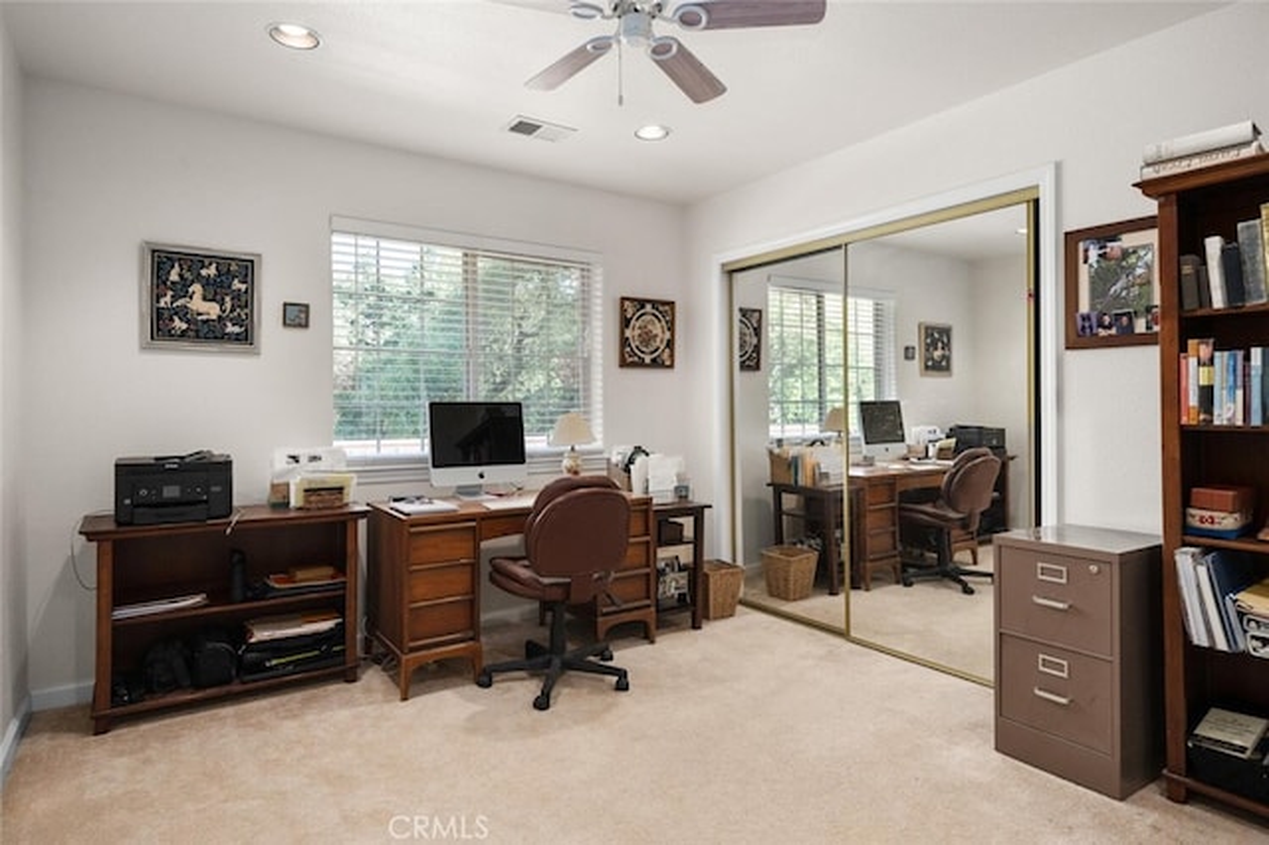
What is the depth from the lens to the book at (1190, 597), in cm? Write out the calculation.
Edges: (1186, 547), (1198, 646)
Real size parallel to the image plane: about 31.1 cm
Size in pixels = sqrt((1198 - 1186)^2 + (646 - 547)^2) = 100 px
Focal length: about 700 px
Depth = focal length * real size / size in pixels = 700 * 31.1 / 100 = 217.7 cm
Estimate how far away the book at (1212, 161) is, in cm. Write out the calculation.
Edges: (1139, 175), (1268, 145)
Real size parallel to the image plane: about 41.1 cm
Size in pixels = sqrt((1268 - 1139)^2 + (175 - 145)^2) = 132 px
Depth = focal length * real size / size in pixels = 700 * 41.1 / 132 = 218.0 cm
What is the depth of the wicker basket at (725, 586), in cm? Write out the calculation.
Edges: (721, 559), (720, 620)
Real size parallel to the image plane: about 36.2 cm
Size in pixels = sqrt((721 - 720)^2 + (620 - 559)^2) = 61 px
Depth = focal length * real size / size in pixels = 700 * 36.2 / 61 = 415.4 cm
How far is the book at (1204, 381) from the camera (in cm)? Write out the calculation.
Edges: (1204, 338), (1205, 423)
Real size parallel to the image plane: about 26.5 cm
Size in pixels = sqrt((1205 - 1204)^2 + (423 - 338)^2) = 85 px
Depth = focal length * real size / size in pixels = 700 * 26.5 / 85 = 218.2 cm
